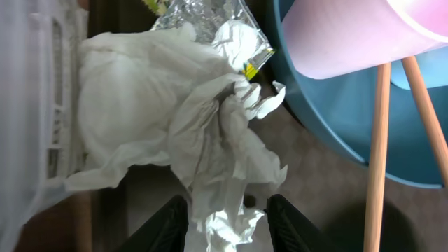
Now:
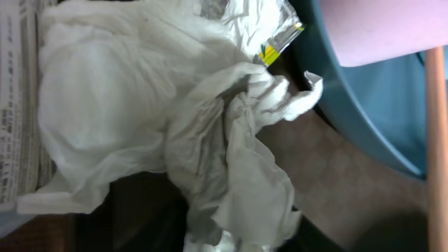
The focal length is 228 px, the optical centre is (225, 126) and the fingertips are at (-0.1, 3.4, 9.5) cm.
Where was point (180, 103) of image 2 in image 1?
[178, 108]
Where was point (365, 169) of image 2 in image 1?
[335, 164]
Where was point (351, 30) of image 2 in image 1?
[313, 50]
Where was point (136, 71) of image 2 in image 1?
[146, 84]
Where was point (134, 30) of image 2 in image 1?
[145, 54]
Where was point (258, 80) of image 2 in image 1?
[241, 86]
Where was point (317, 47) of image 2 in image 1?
[284, 64]
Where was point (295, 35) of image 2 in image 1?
[268, 56]
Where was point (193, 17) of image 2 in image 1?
[190, 43]
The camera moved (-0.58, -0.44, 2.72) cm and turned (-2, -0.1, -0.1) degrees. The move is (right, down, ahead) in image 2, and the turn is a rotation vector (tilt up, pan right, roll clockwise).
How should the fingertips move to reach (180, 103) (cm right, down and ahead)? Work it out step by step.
Match in image 1: (178, 108)
Lens distortion: small
With the camera's turn undone = (178, 108) rotated by (2, 0.1, 0.1) degrees = (178, 100)
Disparity in y = 100 − 103 = -3 px, too small to triangulate
Estimated depth ≈ 8.5 cm
Right of the camera = (x − centre x) × depth / focal length = (180 − 225) × 8.5 / 228 = -1.7 cm
Down from the camera = (y − centre y) × depth / focal length = (103 − 126) × 8.5 / 228 = -0.9 cm
From the fingertips = (right, down, depth) − fingertips = (-1.7, -0.9, 8.5) − (-0.1, 3.4, 9.5) = (-1.6, -4.3, -1.0) cm
Is that point where the fingertips would close? no
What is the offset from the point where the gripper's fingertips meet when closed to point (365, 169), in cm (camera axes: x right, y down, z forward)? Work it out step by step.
Match in image 1: (335, 164)
Lens distortion: small
With the camera's turn undone = (335, 164) rotated by (2, 0.1, 0.1) degrees = (335, 156)
Disparity in x = 335 − 365 = -30 px
Pixels from centre = 335 − 225 = 110 px
Depth = (focal length × move right − pixels from centre × move ahead) / disparity = (228 × (-0.58) − 110 × 2.72) / (-30) = (-132.24 − 299.2) / (-30) = -431.44 / (-30) = 14.4 cm
Right of the camera = (x − centre x) × depth / focal length = (365 − 225) × 14.4 / 228 = 8.8 cm
Down from the camera = (y − centre y) × depth / focal length = (169 − 126) × 14.4 / 228 = 2.7 cm
From the fingertips = (right, down, depth) − fingertips = (8.8, 2.7, 14.4) − (-0.1, 3.4, 9.5) = (8.9, -0.7, 4.9) cm
Is that point where the fingertips would close? no
